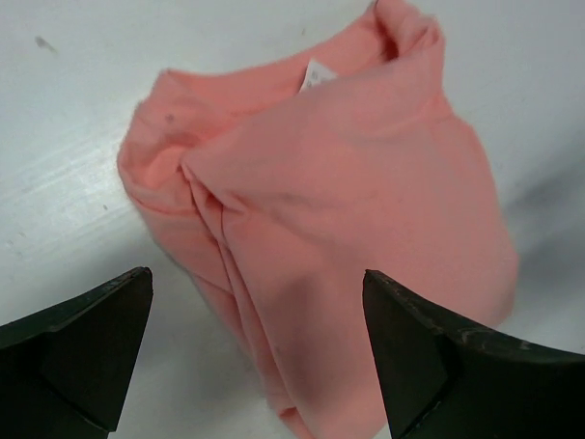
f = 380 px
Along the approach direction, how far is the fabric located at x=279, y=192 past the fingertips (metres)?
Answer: Estimated 0.063 metres.
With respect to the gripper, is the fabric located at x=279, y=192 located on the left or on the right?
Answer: That's right.
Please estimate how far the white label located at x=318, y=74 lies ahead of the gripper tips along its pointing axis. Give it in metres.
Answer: Approx. 0.154 metres.
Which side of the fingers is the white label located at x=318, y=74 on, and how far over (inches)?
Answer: My estimate is 1.4 inches to the right.
